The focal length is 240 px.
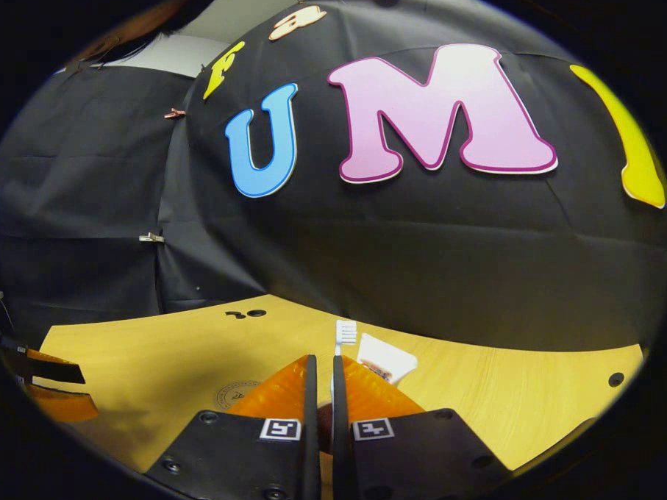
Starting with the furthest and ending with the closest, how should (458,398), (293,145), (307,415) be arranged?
(293,145)
(458,398)
(307,415)

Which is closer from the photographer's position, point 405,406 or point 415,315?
point 405,406

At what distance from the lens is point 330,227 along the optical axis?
1.559 feet

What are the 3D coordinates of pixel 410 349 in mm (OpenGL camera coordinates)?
(137, -196, -365)

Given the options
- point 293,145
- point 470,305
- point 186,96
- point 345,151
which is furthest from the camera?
point 186,96

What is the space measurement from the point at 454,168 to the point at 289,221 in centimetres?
38.3

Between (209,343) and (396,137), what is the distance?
54.2 cm

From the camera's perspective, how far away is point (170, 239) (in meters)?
0.83

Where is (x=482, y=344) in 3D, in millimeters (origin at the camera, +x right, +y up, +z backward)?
(267, -189, -329)

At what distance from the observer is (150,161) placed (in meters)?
0.75

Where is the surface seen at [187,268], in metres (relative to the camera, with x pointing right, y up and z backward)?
(-0.577, -0.085, -0.811)

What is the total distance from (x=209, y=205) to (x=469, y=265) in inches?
32.78

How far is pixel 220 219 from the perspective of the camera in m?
0.74

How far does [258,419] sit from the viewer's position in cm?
6.2

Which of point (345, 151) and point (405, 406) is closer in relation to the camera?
point (405, 406)

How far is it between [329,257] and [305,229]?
9.0 cm

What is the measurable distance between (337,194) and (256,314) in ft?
1.29

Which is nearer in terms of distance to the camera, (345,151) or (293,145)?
(345,151)

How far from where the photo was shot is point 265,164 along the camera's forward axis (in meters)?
0.54

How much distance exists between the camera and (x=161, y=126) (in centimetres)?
73.5

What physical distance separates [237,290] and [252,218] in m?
0.33

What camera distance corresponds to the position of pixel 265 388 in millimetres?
91

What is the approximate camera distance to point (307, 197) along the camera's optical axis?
1.606 ft
